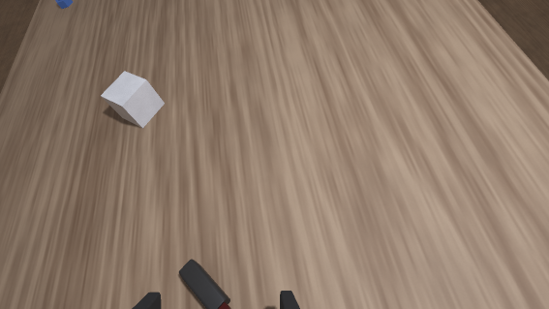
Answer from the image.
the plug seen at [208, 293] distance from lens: 204 millimeters
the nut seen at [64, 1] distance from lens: 474 millimeters
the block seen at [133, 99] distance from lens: 290 millimeters
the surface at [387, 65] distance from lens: 283 millimeters
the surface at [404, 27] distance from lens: 302 millimeters
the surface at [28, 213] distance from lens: 287 millimeters
